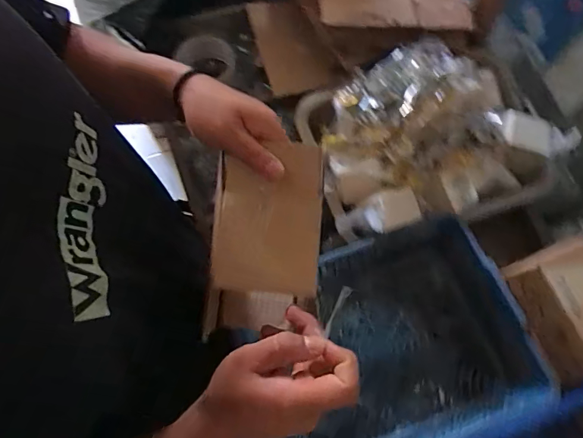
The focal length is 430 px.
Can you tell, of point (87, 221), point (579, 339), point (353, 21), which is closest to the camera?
point (87, 221)

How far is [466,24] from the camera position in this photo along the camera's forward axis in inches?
22.65

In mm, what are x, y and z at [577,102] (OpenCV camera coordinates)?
(364, -149, 550)

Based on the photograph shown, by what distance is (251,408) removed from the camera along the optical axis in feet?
0.909

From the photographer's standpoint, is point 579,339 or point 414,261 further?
point 414,261

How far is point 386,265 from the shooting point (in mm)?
595

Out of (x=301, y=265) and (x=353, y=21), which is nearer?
(x=301, y=265)

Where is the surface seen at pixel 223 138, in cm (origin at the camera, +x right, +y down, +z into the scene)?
(-5.2, -6.2, 33.6)

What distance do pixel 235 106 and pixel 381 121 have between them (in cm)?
24.4

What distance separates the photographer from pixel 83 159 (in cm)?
26.8

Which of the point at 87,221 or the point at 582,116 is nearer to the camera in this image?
the point at 87,221

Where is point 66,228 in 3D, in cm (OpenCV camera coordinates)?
(-13.3, 0.5, 25.7)

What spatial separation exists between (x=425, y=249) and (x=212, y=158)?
33.5 cm

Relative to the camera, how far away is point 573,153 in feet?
1.859

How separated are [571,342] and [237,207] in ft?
1.127

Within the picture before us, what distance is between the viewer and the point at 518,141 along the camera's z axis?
1.822ft

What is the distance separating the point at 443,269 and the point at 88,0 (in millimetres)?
602

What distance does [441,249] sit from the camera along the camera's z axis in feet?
1.832

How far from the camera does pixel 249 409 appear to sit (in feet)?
0.911

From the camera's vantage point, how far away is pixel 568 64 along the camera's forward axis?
0.556 m

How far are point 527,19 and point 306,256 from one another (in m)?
0.479

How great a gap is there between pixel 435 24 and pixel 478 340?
416 mm

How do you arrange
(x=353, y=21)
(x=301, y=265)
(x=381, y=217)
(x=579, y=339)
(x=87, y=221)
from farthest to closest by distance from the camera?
(x=353, y=21)
(x=381, y=217)
(x=579, y=339)
(x=301, y=265)
(x=87, y=221)
